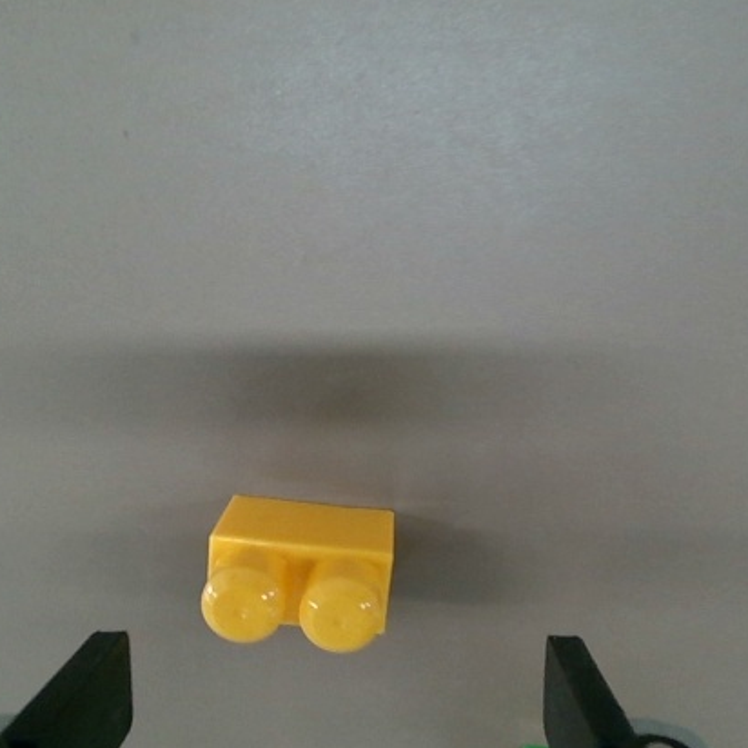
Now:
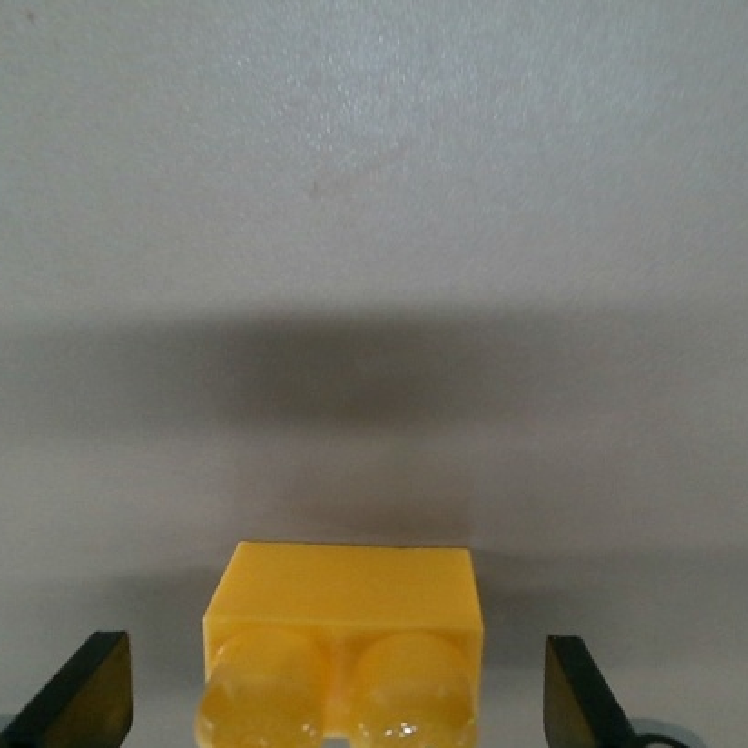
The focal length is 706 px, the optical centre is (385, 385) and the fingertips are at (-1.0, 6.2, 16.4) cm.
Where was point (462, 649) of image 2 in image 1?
[379, 569]
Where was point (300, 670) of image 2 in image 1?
[272, 575]
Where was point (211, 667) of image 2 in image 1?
[212, 568]
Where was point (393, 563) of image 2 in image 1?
[340, 515]
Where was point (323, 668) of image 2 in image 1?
[287, 575]
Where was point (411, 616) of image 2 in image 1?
[348, 547]
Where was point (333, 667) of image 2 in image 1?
[293, 574]
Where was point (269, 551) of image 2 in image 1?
[255, 502]
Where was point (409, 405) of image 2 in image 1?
[364, 408]
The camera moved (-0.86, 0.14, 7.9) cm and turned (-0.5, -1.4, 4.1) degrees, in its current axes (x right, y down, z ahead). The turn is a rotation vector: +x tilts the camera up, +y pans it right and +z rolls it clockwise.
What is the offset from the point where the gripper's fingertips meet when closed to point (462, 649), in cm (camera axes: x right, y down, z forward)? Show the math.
Same point in image 1: (379, 569)
Lens distortion: small
Without the rotation = (379, 569) rotated by (0.5, 1.4, -4.1) degrees = (409, 562)
Disparity in y = 562 - 649 = -87 px
Pixels from centre = 562 - 385 = 177 px
Depth = (focal length * move down - pixels from centre * move ahead) / disparity = (706 * 0.14 - 177 * 7.9) / (-87) = (98.84 - 1398.3) / (-87) = -1299.46 / (-87) = 14.9 cm
Right of the camera = (x - centre x) * depth / focal length = (462 - 385) * 14.9 / 706 = 1.6 cm
Down from the camera = (y - centre y) * depth / focal length = (649 - 385) * 14.9 / 706 = 5.6 cm
From the fingertips = (right, down, depth) - fingertips = (1.6, 5.6, 14.9) - (-1.0, 6.2, 16.4) = (2.6, -0.6, -1.5) cm
Between the fingers? maybe
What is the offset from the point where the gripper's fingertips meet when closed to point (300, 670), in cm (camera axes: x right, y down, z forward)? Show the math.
Same point in image 1: (272, 575)
Lens distortion: small
Without the rotation = (272, 575) rotated by (0.5, 1.4, -4.1) degrees = (303, 575)
Disparity in y = 575 - 670 = -95 px
Pixels from centre = 575 - 385 = 190 px
Depth = (focal length * move down - pixels from centre * move ahead) / disparity = (706 * 0.14 - 190 * 7.9) / (-95) = (98.84 - 1501) / (-95) = -1402.16 / (-95) = 14.8 cm
Right of the camera = (x - centre x) * depth / focal length = (300 - 385) * 14.8 / 706 = -1.8 cm
Down from the camera = (y - centre y) * depth / focal length = (670 - 385) * 14.8 / 706 = 6.0 cm
From the fingertips = (right, down, depth) - fingertips = (-1.8, 6.0, 14.8) - (-1.0, 6.2, 16.4) = (-0.8, -0.2, -1.6) cm
Between the fingers? yes
